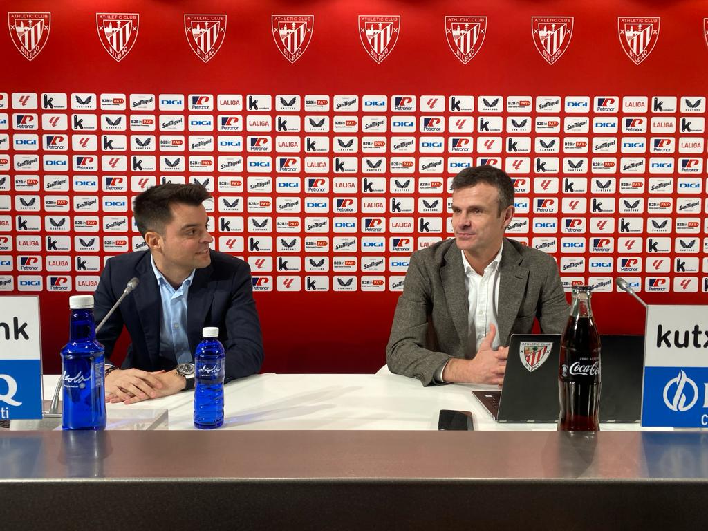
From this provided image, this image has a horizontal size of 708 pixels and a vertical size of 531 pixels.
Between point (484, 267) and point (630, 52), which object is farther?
point (630, 52)

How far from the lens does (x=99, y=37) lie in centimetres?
290

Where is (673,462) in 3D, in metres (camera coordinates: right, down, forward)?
(0.27, 0.17, 0.48)

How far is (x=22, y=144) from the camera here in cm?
293

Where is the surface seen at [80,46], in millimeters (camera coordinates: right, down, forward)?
(-1401, -1121, 2904)

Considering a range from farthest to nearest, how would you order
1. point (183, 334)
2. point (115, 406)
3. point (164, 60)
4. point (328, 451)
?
point (164, 60) → point (183, 334) → point (115, 406) → point (328, 451)

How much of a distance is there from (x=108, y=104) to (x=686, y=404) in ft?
9.66

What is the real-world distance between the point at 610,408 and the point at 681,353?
0.45m

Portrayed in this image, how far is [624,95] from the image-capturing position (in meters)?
2.94

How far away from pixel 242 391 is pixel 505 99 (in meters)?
2.18

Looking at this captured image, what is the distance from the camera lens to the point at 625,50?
2.92 metres

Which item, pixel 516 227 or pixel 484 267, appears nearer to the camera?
pixel 484 267

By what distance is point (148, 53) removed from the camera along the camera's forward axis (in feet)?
9.55

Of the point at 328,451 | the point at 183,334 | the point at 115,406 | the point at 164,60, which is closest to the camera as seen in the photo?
the point at 328,451

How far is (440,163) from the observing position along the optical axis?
2.97 meters

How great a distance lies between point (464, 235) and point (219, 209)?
4.88ft

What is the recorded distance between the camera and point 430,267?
1977 mm

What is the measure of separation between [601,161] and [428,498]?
2.91 meters

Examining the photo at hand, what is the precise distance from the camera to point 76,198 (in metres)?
2.97

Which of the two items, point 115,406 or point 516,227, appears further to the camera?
point 516,227

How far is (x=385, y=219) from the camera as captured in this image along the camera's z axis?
9.90ft

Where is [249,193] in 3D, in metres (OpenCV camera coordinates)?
(-0.55, -0.38, 3.00)

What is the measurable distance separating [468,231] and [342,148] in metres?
1.17
